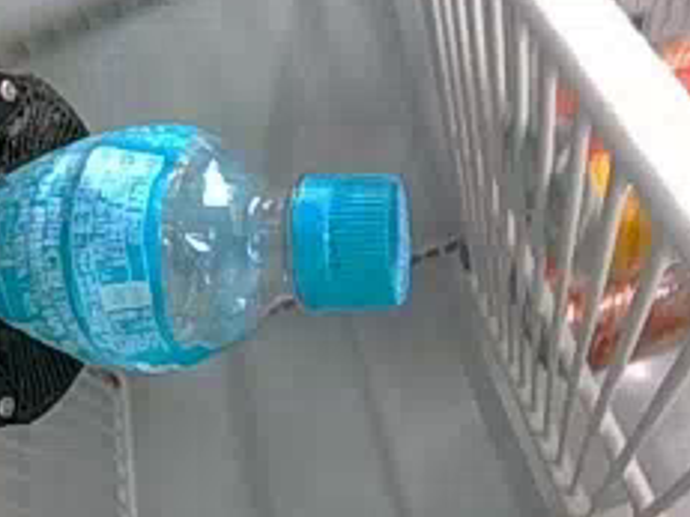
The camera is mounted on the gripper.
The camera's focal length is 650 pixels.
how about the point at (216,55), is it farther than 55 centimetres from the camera No.
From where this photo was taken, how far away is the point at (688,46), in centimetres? 19.0 centimetres.
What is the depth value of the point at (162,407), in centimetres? 49.0 centimetres.
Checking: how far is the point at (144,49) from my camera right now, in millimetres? 272 millimetres.
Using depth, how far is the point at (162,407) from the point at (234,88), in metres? 0.284 metres.
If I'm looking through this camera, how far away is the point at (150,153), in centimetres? 11.8 centimetres.
